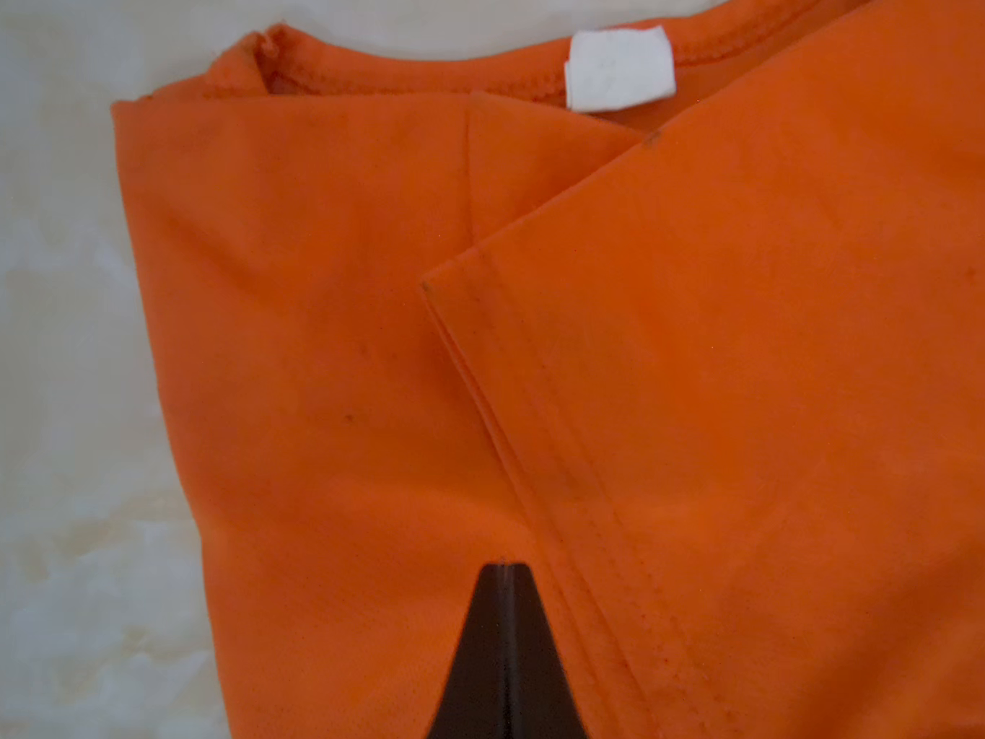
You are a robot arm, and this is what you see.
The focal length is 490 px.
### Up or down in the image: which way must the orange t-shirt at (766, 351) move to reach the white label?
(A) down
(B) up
(B)

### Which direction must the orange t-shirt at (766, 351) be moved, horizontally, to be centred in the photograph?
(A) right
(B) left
(B)

